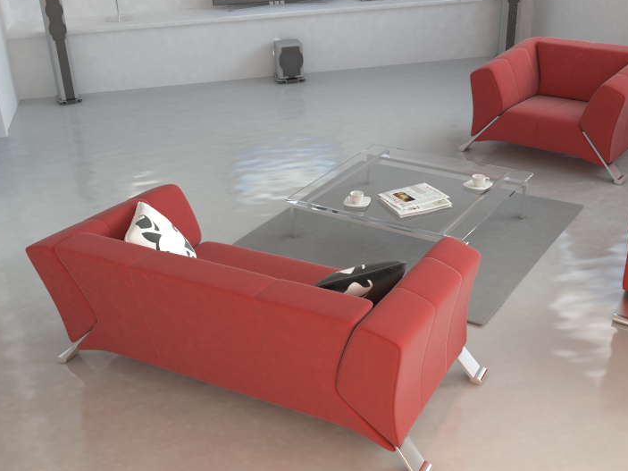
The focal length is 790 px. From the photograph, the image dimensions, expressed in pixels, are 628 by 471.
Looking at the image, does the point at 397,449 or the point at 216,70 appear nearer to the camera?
the point at 397,449

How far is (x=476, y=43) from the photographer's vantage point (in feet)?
29.0

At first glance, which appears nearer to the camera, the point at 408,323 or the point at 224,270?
the point at 408,323

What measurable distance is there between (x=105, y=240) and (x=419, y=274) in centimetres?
135

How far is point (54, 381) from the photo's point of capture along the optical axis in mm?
3735

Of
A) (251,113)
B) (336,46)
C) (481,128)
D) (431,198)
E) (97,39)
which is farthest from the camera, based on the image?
(336,46)

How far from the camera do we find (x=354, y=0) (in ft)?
28.4

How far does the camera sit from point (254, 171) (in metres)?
6.07

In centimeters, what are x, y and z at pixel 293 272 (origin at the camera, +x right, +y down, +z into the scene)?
(-10, 18, 380)

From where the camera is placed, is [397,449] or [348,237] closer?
[397,449]

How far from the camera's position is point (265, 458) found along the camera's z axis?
10.5 ft

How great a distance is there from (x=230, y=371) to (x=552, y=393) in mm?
1446

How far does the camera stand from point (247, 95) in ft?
25.9

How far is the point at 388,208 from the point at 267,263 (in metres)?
1.06

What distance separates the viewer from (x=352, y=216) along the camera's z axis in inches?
182

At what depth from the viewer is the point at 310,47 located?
846cm

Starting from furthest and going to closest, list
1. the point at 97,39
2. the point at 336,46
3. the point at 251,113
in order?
1. the point at 336,46
2. the point at 97,39
3. the point at 251,113

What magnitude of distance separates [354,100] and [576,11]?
94.0 inches

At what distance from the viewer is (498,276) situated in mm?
4476

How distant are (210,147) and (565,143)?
2.79 m

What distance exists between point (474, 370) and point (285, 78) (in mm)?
5200

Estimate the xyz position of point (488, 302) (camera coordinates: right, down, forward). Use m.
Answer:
(0.93, 0.36, 4.22)

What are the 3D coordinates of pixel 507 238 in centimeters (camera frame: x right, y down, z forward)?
(119, 2, 490)
